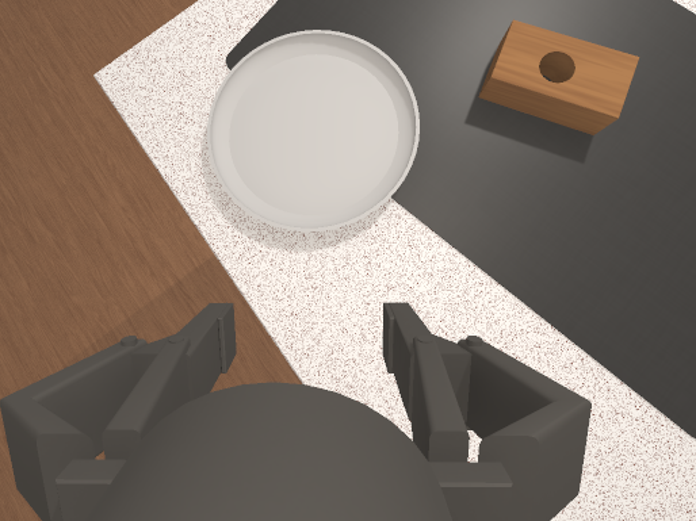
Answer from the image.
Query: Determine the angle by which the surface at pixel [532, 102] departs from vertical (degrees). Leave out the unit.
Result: 0
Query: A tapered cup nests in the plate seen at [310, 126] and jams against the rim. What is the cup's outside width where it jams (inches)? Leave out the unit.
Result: 9
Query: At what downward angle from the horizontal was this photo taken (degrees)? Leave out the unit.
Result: 84
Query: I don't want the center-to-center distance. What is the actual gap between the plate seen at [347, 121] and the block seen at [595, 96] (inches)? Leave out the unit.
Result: 3
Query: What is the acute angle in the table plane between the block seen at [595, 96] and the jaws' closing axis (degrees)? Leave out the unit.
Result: 23
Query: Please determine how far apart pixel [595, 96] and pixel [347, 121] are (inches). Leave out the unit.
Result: 9
